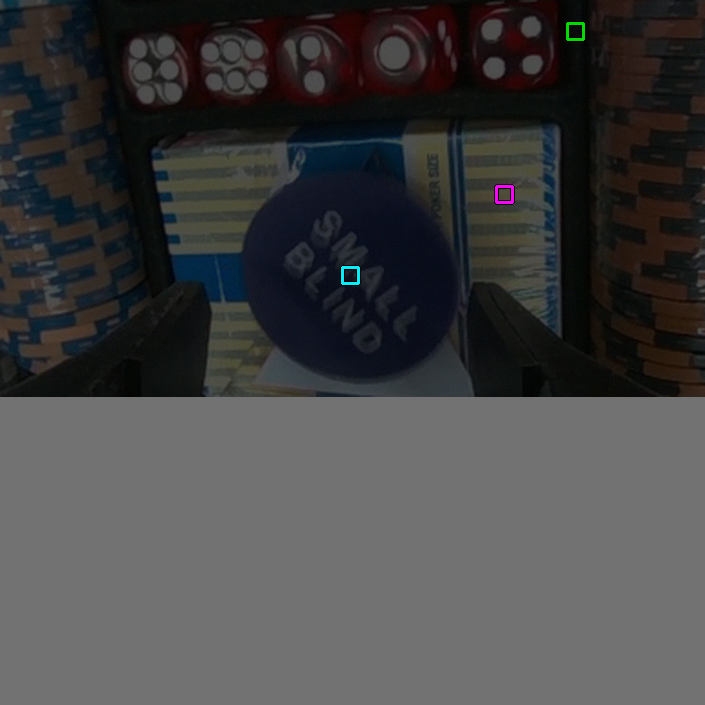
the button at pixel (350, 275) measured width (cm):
4.7
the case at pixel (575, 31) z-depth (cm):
15.6
